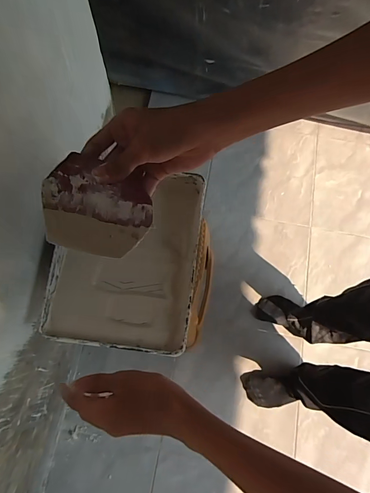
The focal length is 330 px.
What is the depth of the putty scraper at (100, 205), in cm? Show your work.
Edge pixels: (42, 205), (152, 205)
Actual size ≈ 10.1 cm
Size in the image = 152 − 42 = 110 px
Depth = focal length × actual size / size in the image = 330 × 10.1 / 110 = 30.3 cm
